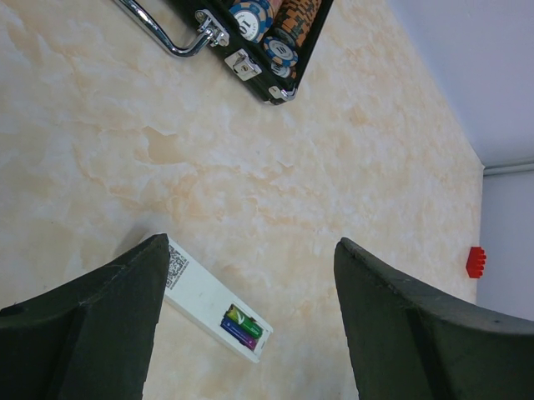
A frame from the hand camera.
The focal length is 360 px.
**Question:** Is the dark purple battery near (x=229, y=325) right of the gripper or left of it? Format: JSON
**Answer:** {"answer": "left"}

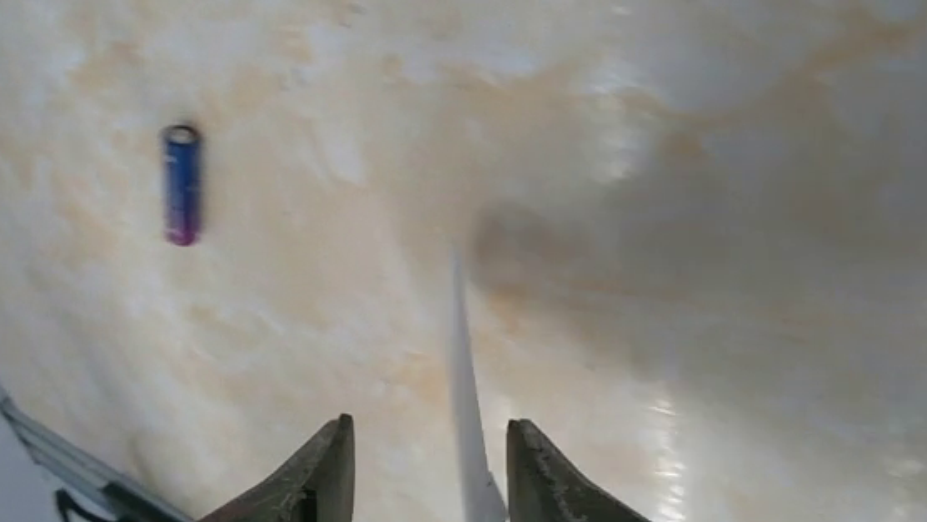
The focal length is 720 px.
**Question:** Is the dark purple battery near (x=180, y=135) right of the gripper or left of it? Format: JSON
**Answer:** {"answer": "left"}

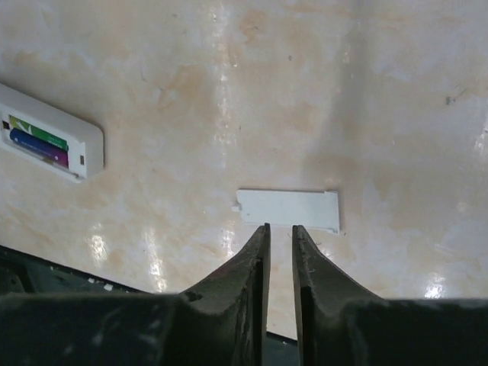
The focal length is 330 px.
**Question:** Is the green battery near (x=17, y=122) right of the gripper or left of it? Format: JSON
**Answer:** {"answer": "left"}

